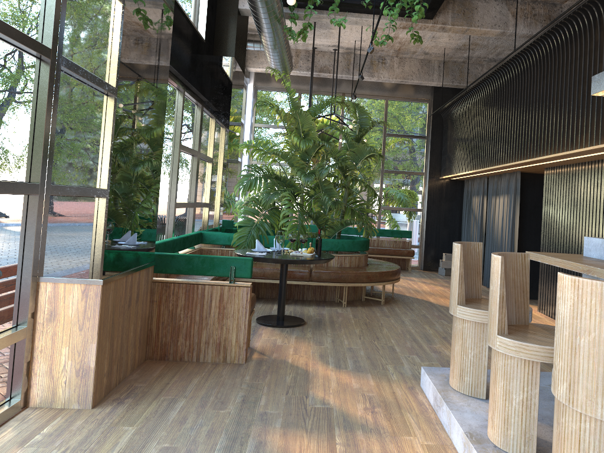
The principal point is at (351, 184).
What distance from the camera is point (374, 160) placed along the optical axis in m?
11.6

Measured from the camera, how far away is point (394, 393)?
376 cm

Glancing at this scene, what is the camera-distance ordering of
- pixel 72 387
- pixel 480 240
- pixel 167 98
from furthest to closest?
1. pixel 480 240
2. pixel 167 98
3. pixel 72 387

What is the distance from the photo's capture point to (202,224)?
23.5ft

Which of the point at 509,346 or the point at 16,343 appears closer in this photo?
the point at 509,346

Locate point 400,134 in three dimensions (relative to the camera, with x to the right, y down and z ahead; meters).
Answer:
(1.08, -1.11, 11.64)

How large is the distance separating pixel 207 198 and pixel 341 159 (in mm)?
2136

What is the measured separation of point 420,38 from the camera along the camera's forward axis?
7041mm

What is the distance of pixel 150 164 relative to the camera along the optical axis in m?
3.96

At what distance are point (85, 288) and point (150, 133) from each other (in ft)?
4.14

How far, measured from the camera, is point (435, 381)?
3.63m

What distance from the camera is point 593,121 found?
5.26m

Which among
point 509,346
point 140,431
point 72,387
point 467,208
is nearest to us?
point 509,346

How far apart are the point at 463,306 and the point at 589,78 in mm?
3207

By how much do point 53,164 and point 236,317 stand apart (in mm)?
1809

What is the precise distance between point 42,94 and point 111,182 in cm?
65

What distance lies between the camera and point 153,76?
12.8 feet

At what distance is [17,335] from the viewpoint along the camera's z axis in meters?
3.00

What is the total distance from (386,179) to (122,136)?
28.1 feet

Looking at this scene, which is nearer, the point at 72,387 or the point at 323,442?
the point at 323,442

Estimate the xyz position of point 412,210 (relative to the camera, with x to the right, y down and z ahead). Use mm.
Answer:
(1332, 582, 11604)

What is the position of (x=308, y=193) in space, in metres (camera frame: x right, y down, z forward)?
(-0.66, 0.14, 7.85)
